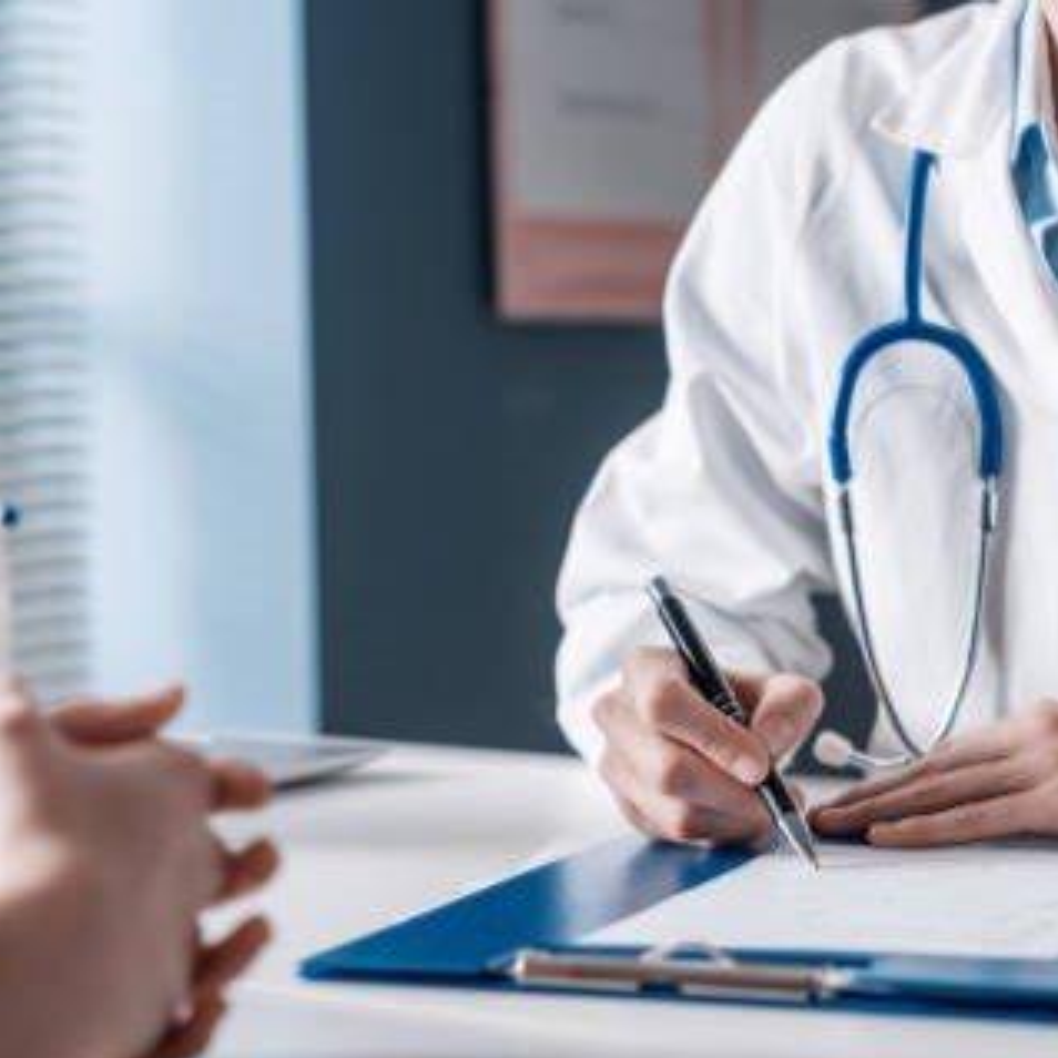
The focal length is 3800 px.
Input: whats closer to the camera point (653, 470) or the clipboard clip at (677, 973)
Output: The clipboard clip at (677, 973).
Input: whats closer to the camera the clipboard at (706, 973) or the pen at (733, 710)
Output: The clipboard.
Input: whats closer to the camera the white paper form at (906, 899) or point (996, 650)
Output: The white paper form at (906, 899).
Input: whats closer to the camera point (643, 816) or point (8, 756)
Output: Point (8, 756).
